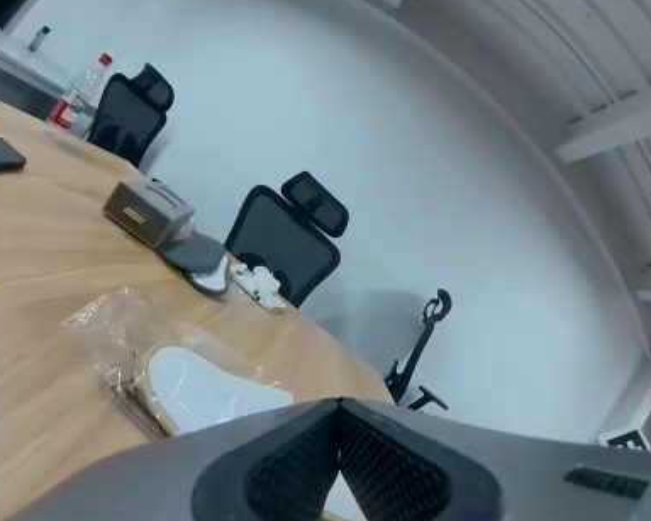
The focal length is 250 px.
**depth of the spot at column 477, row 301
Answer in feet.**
5.4

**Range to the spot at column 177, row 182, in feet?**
5.1

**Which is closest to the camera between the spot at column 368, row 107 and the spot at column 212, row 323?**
spot at column 212, row 323

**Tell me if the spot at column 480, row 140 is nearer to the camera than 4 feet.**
No

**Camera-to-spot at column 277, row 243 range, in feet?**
3.6

